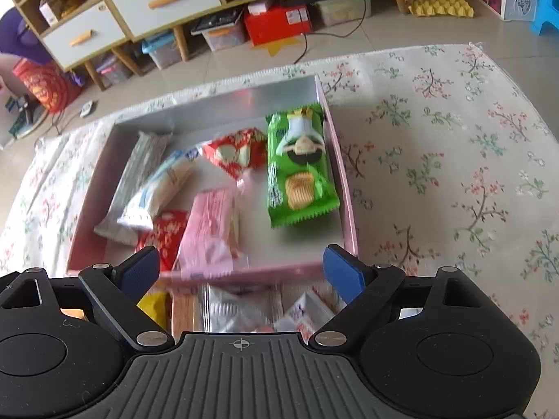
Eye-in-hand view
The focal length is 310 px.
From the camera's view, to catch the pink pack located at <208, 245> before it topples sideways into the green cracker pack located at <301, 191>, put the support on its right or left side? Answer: right
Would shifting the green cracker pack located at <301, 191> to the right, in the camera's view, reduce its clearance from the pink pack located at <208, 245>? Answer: no
